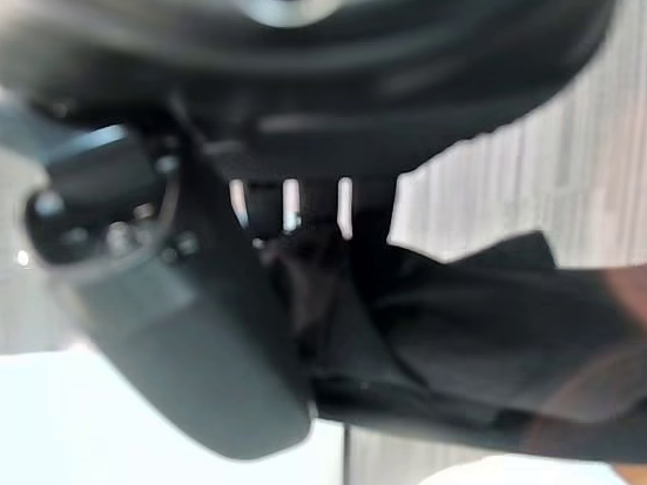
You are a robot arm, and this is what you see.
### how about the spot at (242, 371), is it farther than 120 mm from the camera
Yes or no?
No

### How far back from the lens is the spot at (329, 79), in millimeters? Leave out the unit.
58

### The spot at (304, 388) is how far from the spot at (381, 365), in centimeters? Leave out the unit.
2.1

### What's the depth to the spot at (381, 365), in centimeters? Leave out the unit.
8.6

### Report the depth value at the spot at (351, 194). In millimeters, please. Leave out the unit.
135

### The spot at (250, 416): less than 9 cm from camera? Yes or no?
Yes

